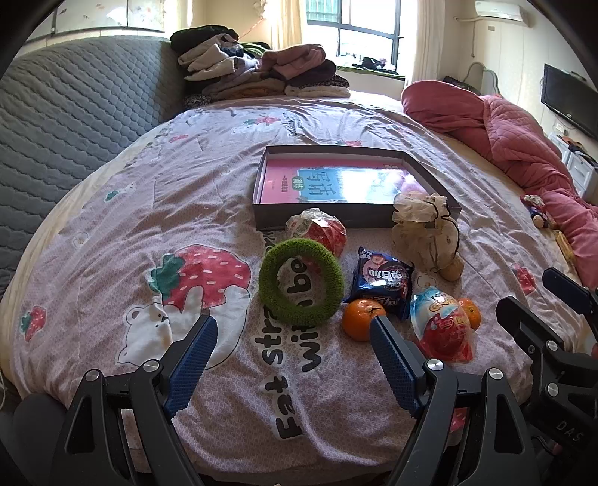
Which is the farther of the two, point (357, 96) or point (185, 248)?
point (357, 96)

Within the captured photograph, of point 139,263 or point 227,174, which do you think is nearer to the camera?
point 139,263

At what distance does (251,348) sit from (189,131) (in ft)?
2.31

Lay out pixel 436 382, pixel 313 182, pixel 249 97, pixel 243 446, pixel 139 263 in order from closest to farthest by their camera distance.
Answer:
1. pixel 436 382
2. pixel 243 446
3. pixel 139 263
4. pixel 313 182
5. pixel 249 97

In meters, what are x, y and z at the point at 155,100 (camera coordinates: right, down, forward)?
(-0.682, -0.763, 0.775)

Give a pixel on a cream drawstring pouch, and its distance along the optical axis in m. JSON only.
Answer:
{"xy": [426, 228], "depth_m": 0.224}

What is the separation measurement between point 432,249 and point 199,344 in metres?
0.24

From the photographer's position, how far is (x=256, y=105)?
77.4cm

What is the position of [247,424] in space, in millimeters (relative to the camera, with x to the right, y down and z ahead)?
(-37, 128, 139)

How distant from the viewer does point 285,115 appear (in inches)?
26.47

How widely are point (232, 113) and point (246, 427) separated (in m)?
0.90

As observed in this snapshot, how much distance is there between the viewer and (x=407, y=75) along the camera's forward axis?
6.604 ft

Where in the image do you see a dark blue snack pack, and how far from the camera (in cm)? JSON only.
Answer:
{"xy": [383, 279], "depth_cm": 20.3}

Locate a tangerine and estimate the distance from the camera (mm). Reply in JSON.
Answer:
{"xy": [361, 318], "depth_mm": 178}

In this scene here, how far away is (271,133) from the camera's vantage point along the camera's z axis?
1.795 feet

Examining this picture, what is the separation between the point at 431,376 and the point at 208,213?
0.32m

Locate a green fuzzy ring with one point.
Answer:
[301, 280]

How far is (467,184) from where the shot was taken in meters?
0.41

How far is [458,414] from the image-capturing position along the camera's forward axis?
129mm

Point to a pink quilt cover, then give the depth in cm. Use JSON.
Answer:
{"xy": [112, 209], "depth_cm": 30.7}

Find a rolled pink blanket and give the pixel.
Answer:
(516, 131)

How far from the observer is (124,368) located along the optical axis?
150 millimetres

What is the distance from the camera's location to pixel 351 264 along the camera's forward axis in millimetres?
241
